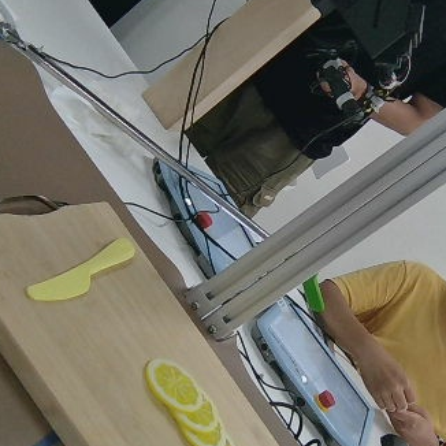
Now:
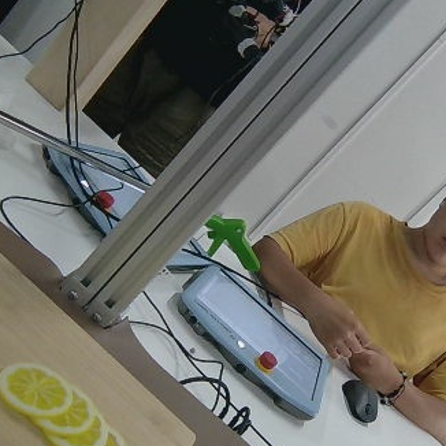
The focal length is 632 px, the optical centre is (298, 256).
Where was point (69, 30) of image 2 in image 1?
[193, 58]
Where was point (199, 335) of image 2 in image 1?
[266, 363]
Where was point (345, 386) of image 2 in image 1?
[384, 438]
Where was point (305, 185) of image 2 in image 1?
hidden
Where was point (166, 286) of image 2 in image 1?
hidden
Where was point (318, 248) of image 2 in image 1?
[375, 300]
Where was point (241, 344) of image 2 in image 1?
[304, 378]
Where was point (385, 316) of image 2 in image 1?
[427, 378]
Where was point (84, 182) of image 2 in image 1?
[188, 200]
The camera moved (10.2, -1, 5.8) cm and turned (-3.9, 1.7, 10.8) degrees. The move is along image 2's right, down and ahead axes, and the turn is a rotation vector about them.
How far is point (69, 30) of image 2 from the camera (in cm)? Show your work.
Match in image 1: (193, 58)
Lens distortion: small
Corrected for the turn = (193, 58) rotated by (3.9, -1.7, -10.8) degrees = (131, 34)
Parallax in x = 131 − 69 = 62 px
Pixels from centre = 131 − 298 = -167 px
Depth = (focal length × move right − pixels from centre × move ahead) / parallax = (632 × 10.2 − (-167) × 5.8) / 62 = (6446.4 − (-968.6)) / 62 = 7415 / 62 = 119.6 cm
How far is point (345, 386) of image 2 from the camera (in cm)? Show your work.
Match in image 1: (384, 438)
Lens distortion: small
Corrected for the turn = (384, 438) rotated by (3.9, -1.7, -10.8) degrees = (392, 375)
Parallax in x = 392 − 345 = 47 px
Pixels from centre = 392 − 298 = 94 px
Depth = (focal length × move right − pixels from centre × move ahead) / parallax = (632 × 10.2 − 94 × 5.8) / 47 = (6446.4 − 545.2) / 47 = 5901.2 / 47 = 125.6 cm
